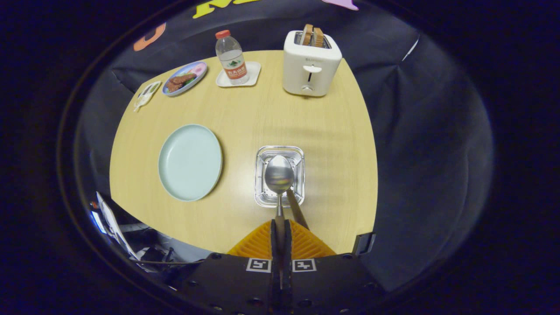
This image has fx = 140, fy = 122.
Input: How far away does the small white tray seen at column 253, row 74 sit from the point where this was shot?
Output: About 37.1 cm.
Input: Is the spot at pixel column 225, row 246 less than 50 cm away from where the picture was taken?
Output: Yes.
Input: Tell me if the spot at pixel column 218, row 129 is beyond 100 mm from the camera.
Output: Yes.
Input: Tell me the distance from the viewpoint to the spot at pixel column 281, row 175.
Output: About 18.8 cm.
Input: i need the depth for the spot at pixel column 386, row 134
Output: About 56.1 cm.
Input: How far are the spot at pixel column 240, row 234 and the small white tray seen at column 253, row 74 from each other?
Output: About 52.9 cm.
